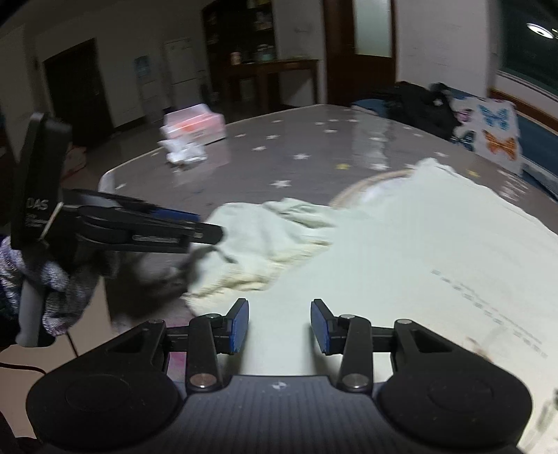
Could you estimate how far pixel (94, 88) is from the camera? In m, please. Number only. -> 3.053
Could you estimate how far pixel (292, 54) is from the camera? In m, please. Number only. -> 2.425
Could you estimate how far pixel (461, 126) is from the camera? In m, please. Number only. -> 1.105
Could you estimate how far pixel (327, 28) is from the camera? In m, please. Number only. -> 1.894
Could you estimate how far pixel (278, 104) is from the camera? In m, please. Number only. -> 3.074
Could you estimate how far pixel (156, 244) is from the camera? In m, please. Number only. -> 0.177
